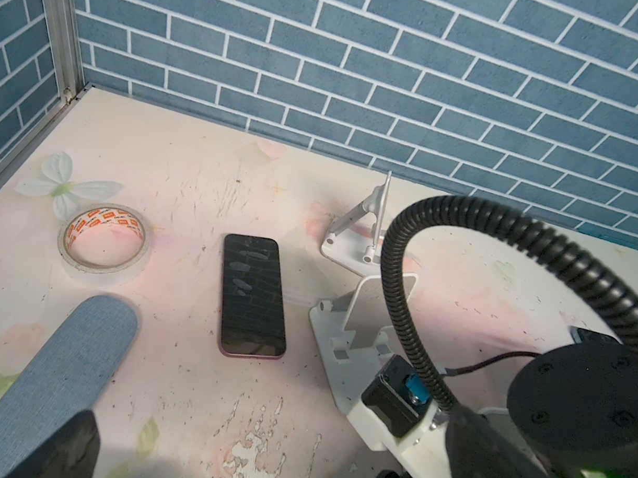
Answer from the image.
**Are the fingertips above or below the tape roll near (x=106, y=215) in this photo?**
below

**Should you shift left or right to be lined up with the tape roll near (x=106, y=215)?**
left

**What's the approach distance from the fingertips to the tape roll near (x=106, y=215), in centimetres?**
31.8 cm

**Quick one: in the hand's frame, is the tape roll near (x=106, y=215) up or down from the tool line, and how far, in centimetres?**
9.6 cm down

